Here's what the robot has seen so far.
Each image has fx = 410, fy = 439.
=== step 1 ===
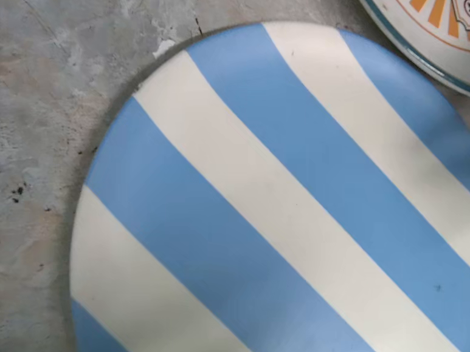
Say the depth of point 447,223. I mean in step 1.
~7.8 inches
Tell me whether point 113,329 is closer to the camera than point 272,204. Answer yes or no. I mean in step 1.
yes
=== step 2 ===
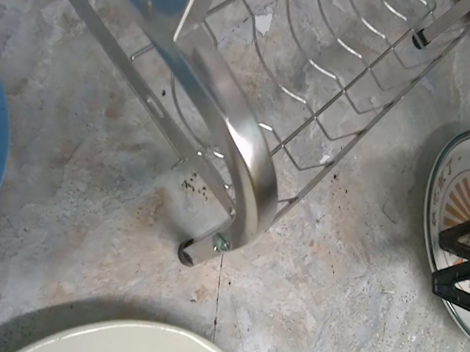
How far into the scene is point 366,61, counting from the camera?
~14.6 inches
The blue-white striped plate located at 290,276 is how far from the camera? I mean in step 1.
~6.8 inches
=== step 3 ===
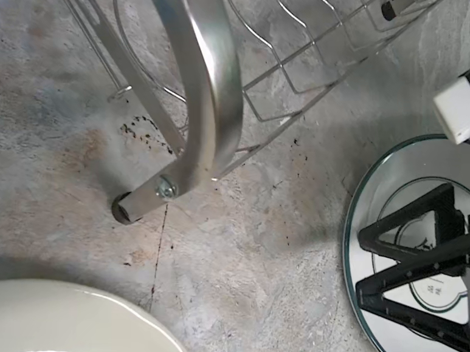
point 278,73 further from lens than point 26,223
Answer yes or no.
yes
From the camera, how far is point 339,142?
~12.9 inches
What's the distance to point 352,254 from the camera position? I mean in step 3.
~12.3 inches
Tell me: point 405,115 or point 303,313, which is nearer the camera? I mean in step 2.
point 303,313
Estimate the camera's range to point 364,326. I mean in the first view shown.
~6.9 inches
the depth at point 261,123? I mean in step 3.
~11.5 inches
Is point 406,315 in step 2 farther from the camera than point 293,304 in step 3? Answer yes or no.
yes
